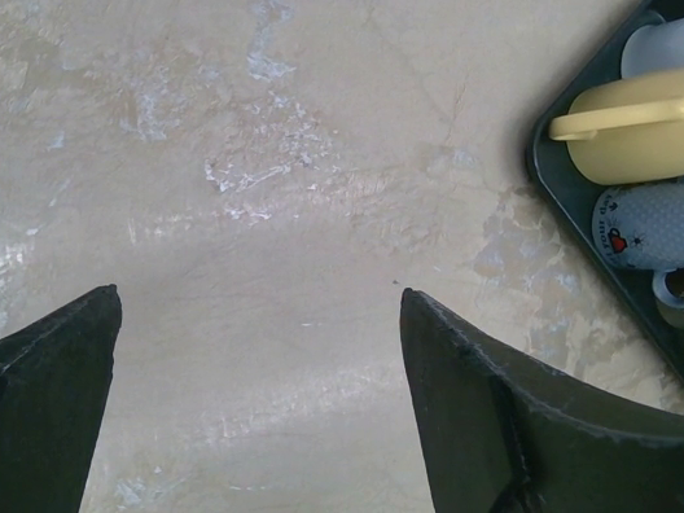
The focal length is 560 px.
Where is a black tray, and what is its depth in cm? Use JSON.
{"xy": [667, 4], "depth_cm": 47.2}
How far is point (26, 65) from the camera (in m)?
0.306
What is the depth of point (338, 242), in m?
0.366
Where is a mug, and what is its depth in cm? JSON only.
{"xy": [653, 127], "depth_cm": 37.2}
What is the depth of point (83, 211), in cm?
31.3
